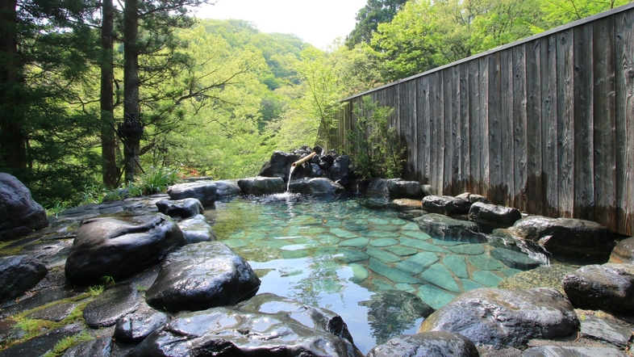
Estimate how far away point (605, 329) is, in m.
1.75
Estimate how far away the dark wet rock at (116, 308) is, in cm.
197.9
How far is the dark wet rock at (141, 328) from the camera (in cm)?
170.3
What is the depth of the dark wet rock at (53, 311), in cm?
189.1
